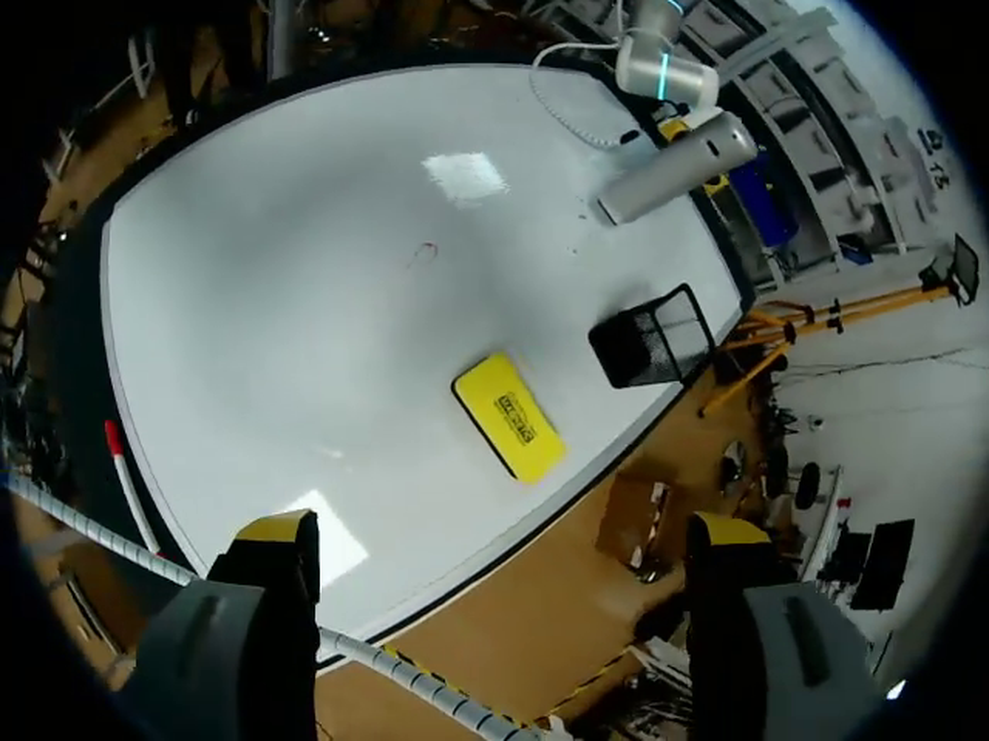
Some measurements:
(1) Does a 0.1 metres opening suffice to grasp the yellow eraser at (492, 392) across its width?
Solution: Yes.
